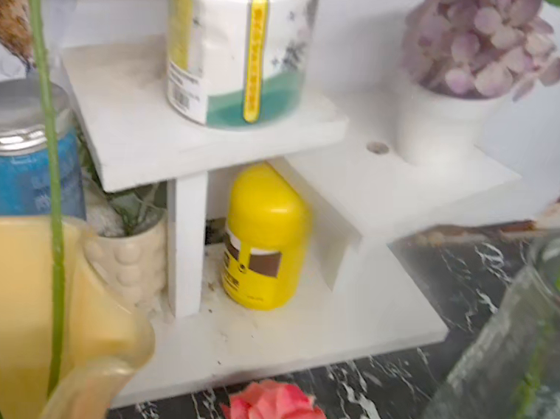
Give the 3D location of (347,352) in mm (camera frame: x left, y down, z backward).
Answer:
(-55, 121, -461)

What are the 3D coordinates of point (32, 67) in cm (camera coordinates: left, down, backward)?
(21.5, -11.6, -40.3)

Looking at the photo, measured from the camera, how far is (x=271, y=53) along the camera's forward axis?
0.268 meters

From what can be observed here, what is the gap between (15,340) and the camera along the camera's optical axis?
0.759 ft

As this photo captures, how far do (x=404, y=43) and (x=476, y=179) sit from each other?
10.7 centimetres

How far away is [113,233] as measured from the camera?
413 millimetres

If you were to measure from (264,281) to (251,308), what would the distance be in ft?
0.129

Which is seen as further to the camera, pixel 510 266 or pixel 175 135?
pixel 510 266

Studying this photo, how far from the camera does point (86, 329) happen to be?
20.1cm

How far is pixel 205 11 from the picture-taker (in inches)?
9.84

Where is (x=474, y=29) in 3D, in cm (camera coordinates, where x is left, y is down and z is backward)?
(-11.5, -10.4, -35.4)

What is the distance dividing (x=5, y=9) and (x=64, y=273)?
10.47 inches

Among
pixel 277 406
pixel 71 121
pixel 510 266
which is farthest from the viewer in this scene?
pixel 510 266

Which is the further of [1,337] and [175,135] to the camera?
[175,135]

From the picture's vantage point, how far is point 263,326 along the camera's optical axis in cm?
46.0

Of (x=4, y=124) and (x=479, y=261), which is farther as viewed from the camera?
(x=479, y=261)

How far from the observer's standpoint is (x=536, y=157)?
1.992 feet

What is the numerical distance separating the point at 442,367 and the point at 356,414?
0.320ft

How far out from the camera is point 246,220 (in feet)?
1.361

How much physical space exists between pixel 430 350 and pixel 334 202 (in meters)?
0.201

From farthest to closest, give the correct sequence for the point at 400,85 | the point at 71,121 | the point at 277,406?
1. the point at 400,85
2. the point at 277,406
3. the point at 71,121

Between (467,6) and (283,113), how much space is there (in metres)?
0.147

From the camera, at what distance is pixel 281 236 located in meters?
0.416
